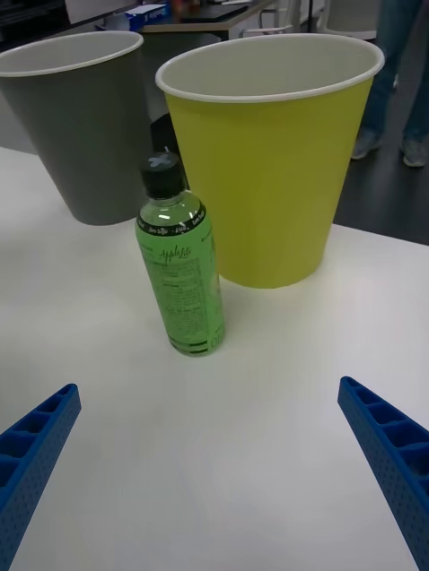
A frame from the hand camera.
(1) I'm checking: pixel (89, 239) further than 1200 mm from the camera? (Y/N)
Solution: N.
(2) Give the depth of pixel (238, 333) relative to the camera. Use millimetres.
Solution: 392 mm.
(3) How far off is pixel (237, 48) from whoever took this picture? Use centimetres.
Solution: 40.1 cm.
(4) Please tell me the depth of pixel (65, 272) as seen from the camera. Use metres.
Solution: 0.498 m.
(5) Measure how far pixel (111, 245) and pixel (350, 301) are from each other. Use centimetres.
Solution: 34.5 cm.
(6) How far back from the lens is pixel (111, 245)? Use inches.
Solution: 21.0 in.
